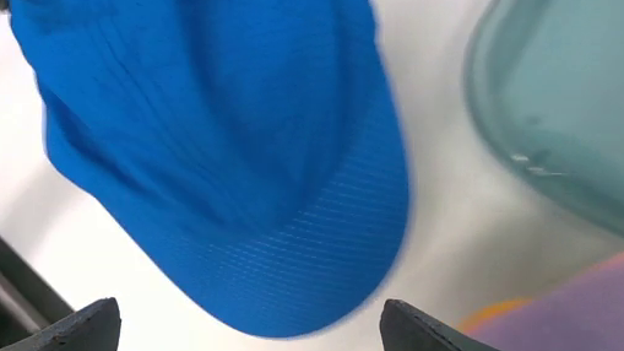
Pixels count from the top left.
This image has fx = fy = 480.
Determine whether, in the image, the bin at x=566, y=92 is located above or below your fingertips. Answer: above
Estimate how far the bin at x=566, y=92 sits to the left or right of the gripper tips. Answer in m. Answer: right: 0.242 m
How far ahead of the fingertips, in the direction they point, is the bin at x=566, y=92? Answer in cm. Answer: 23.5 cm
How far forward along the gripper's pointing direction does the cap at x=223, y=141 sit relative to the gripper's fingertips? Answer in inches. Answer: 3.6 in
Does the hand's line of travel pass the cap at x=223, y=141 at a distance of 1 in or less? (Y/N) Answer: Y
